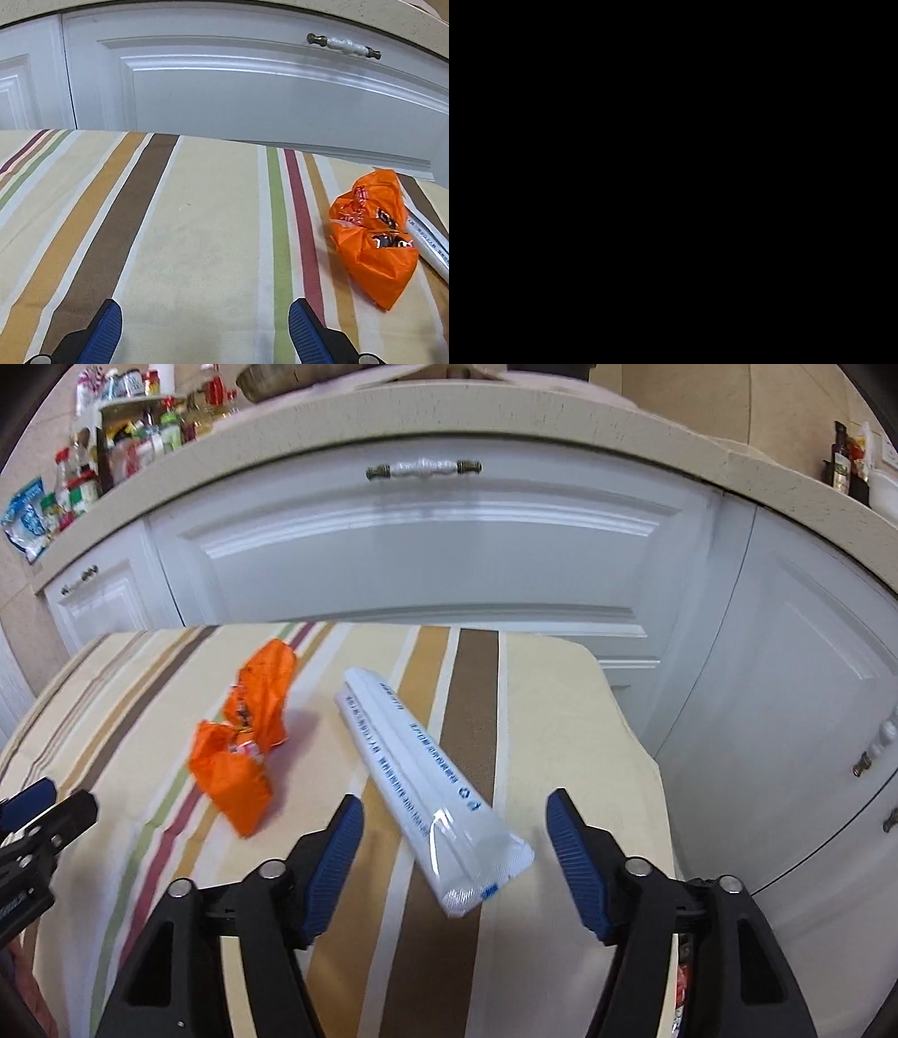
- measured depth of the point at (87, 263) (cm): 17.5
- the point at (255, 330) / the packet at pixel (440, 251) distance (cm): 16.7
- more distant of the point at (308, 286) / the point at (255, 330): point at (308, 286)
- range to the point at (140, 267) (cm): 17.7
